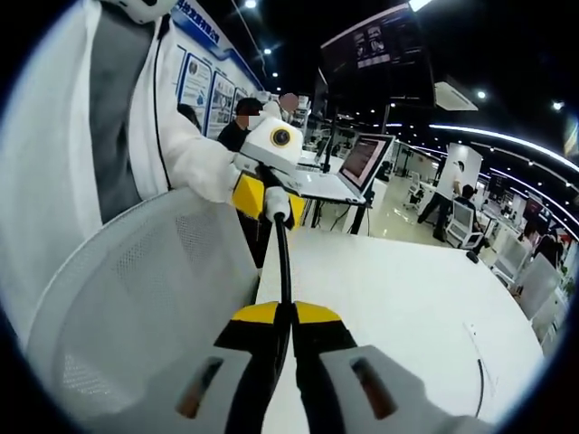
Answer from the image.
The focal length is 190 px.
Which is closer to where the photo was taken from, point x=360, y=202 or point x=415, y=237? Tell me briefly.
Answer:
Point x=360, y=202, by the look of it.
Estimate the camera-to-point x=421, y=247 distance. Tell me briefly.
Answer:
About 69.5cm.
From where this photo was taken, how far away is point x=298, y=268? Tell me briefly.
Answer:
About 47.6cm.
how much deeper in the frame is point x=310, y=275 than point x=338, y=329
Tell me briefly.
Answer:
by 38.6cm
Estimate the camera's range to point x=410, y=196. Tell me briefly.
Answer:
That's 393.6cm.
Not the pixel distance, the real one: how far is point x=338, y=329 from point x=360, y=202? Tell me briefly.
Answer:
roughly 58.1cm
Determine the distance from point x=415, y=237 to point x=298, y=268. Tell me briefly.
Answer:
The distance is about 298.1cm.
